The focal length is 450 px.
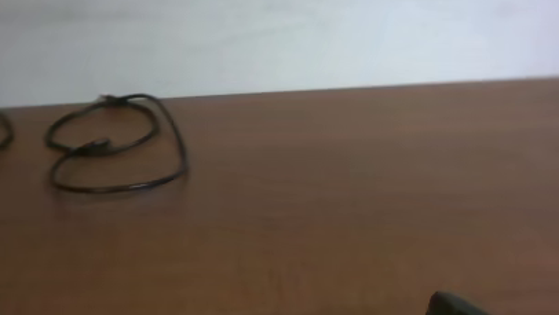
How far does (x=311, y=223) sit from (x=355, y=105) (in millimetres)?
250

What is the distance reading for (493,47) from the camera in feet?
2.151

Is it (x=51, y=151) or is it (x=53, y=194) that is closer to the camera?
(x=53, y=194)

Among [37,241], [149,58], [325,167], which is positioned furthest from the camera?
[149,58]

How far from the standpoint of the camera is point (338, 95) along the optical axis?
0.627m

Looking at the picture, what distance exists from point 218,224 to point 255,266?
0.194ft

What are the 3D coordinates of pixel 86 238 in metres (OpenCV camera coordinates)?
(-0.167, 0.070, 0.369)

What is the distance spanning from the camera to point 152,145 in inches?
19.95

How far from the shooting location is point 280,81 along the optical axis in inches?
25.01

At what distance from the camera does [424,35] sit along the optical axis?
0.631 meters

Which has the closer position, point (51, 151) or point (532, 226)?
point (532, 226)

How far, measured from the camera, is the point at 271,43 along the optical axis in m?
0.603

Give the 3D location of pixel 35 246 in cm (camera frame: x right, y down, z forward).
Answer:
(-20.9, 7.7, 35.7)

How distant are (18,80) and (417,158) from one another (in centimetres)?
51.9

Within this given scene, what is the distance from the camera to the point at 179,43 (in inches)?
22.92

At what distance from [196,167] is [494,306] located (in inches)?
11.37

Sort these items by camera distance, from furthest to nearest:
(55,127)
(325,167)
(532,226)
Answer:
(55,127), (325,167), (532,226)

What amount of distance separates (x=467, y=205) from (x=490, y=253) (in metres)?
0.062

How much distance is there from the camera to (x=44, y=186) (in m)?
0.431

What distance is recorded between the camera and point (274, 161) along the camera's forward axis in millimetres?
479

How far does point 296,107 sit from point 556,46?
37.8 centimetres

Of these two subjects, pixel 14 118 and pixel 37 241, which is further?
pixel 14 118

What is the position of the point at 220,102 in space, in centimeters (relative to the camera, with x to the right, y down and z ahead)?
(-8.1, -7.5, 60.3)
